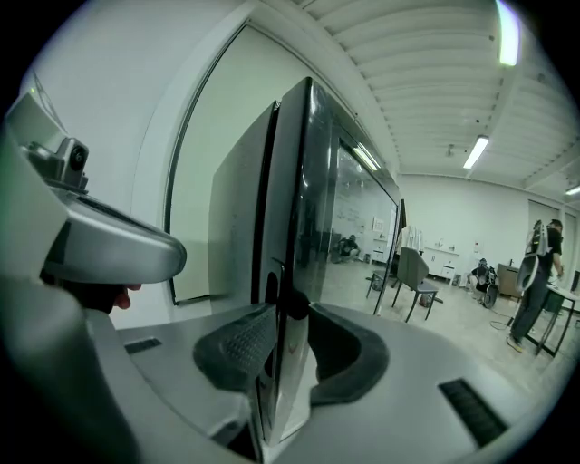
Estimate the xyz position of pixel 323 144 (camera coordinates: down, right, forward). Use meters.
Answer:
(-0.069, 0.024, 0.096)

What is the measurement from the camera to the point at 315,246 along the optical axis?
0.100 metres

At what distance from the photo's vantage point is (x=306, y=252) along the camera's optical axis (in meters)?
0.097

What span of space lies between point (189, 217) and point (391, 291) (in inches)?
106.44

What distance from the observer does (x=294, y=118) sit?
9.2 centimetres

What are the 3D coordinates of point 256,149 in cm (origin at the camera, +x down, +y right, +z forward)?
(-8.2, -3.7, 12.3)

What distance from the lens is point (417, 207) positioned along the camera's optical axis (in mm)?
2939

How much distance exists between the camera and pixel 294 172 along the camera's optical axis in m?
0.092

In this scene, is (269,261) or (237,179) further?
(237,179)

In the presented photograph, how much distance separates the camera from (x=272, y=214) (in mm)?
106

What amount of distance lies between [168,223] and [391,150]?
150.65 inches

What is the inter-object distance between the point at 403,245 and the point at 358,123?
2423 millimetres

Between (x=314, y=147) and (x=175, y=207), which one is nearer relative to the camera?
(x=314, y=147)

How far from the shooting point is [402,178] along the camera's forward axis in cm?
322.9

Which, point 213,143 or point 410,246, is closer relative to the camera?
point 213,143

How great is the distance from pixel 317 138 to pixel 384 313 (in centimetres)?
190.0

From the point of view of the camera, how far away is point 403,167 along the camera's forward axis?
308.7cm

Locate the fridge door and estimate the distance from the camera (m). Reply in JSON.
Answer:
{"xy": [295, 227], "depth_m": 0.092}
